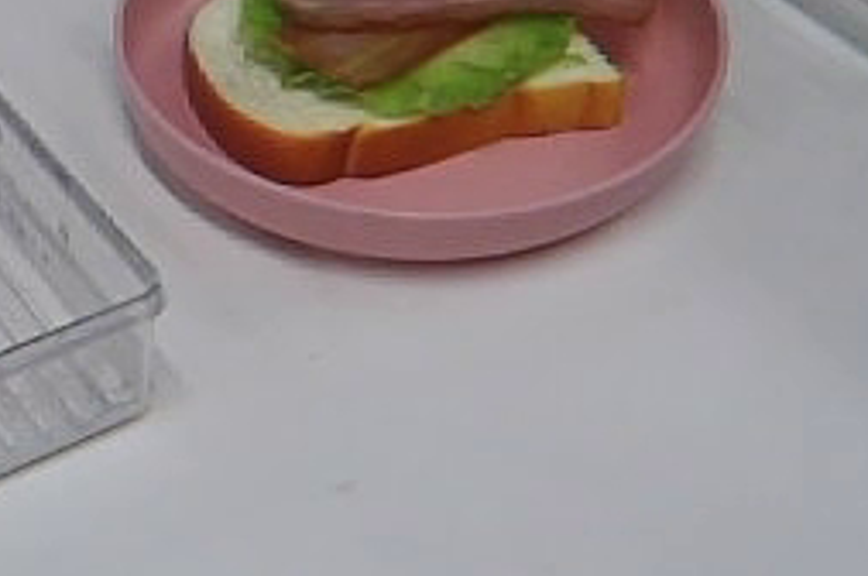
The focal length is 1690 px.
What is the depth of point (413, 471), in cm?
48.8
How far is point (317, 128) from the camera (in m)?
0.558
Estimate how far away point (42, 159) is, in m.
0.514
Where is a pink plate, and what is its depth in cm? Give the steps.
Pixel: (523, 193)
Edge pixels: (121, 61), (722, 61)
Size in the image = 722 - 121 = 601 px
Actual size ≈ 20.5 cm
Depth = focal length * actual size / size in the image = 1690 * 20.5 / 601 = 57.6 cm
